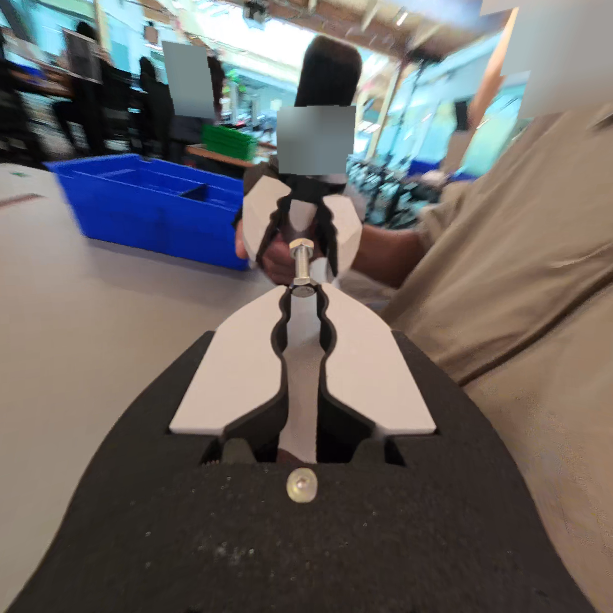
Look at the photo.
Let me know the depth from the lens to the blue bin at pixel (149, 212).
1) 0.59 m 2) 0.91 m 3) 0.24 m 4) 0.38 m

4) 0.38 m

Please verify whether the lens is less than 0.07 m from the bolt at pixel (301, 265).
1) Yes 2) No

2) No

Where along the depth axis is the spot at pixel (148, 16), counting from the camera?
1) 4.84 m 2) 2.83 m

1) 4.84 m

